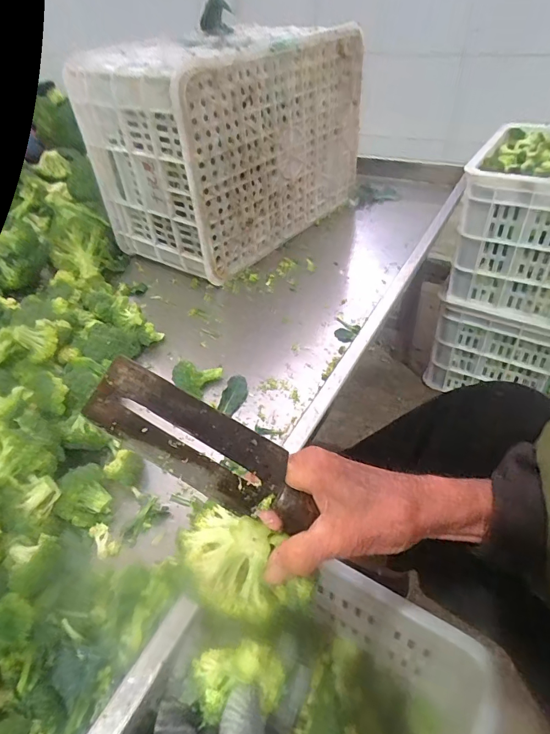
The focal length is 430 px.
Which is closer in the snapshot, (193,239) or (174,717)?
(174,717)

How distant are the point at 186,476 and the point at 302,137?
0.696m

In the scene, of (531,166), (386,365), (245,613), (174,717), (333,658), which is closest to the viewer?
(174,717)

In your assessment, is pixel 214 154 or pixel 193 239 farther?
pixel 193 239

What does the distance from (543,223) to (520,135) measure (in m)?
0.267

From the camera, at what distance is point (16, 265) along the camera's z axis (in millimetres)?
769

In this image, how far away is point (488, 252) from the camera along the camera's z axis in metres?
0.828

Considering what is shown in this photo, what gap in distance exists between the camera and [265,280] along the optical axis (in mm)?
781

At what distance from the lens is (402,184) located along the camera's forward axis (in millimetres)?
1068

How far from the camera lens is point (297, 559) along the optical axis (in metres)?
0.291

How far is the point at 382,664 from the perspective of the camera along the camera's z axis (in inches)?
22.50

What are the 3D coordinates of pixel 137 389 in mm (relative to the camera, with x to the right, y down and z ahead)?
(-89, 15, 276)

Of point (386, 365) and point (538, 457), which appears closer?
point (538, 457)

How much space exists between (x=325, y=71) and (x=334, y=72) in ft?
0.067

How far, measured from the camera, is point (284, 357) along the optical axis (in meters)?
0.626

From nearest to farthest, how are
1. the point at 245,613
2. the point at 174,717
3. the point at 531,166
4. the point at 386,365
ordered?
the point at 174,717 → the point at 245,613 → the point at 531,166 → the point at 386,365

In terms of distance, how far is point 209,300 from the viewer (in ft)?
2.471

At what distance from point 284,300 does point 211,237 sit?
0.520ft

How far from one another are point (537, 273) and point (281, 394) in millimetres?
577

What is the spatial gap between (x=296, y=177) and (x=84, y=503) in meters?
0.679

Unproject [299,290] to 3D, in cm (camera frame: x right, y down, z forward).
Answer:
(4.3, -13.5, 75.9)

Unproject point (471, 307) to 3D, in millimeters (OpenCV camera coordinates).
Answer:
(416, -125, 909)

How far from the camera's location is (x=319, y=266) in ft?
2.664
